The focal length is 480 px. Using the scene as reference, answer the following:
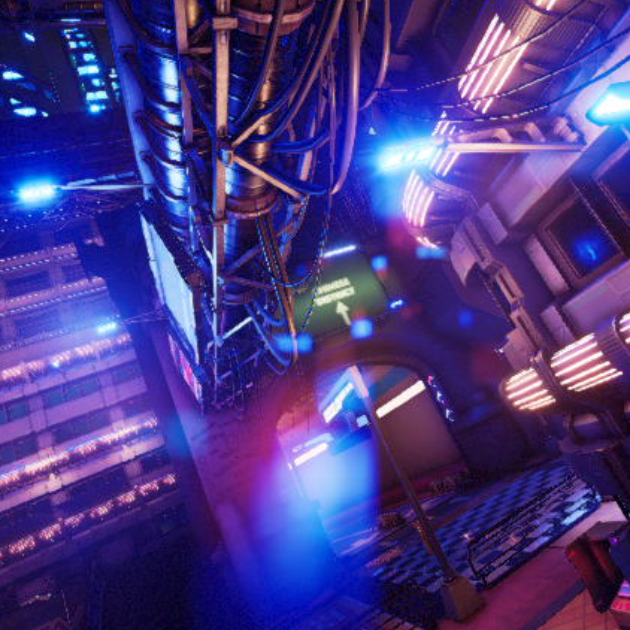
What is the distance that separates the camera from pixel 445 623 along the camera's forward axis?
1276cm

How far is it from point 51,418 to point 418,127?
39.4 m

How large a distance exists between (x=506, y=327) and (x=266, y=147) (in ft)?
81.8

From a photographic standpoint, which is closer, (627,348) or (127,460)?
(627,348)

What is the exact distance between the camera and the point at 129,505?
127 ft

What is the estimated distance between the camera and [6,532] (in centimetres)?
3490

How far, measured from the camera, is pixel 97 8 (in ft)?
63.1

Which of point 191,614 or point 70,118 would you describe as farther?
point 70,118

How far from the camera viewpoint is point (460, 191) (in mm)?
9130

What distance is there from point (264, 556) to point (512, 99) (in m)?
25.6

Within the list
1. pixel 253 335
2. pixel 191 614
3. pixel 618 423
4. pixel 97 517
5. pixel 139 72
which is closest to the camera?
pixel 618 423

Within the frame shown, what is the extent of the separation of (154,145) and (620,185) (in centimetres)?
1102

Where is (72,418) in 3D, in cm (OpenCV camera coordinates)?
(-1855, 796, 4042)

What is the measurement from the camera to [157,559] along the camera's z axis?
3296 cm

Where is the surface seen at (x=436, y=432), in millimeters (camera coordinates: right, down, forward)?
(10386, 9737, 39543)

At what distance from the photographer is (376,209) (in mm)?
35277

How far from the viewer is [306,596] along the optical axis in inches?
907

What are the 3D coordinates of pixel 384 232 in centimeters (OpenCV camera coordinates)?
(544, -634, 3557)

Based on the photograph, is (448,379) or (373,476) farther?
(373,476)

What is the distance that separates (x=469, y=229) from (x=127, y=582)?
32.3 meters

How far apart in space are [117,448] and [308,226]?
27.0m

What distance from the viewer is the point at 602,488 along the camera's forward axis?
7.90 meters

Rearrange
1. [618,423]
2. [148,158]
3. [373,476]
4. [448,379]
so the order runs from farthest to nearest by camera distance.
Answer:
[373,476]
[448,379]
[148,158]
[618,423]
